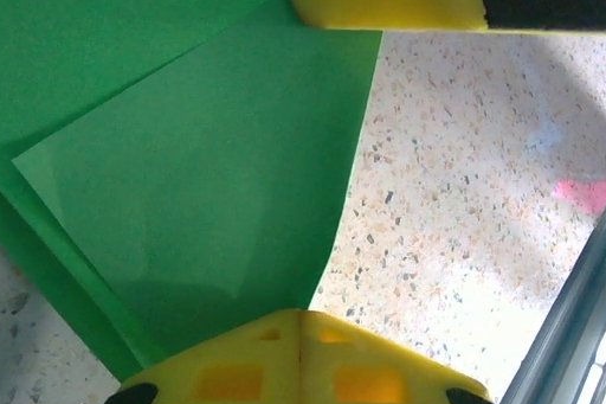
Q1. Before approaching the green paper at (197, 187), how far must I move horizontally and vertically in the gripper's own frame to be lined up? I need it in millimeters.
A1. left 24 millimeters and up 20 millimeters

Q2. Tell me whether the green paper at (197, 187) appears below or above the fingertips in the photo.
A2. above

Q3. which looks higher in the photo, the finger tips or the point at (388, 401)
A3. the finger tips

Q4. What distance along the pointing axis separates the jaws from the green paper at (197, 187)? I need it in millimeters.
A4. 25 millimeters

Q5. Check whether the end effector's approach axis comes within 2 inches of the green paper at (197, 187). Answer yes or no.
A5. yes

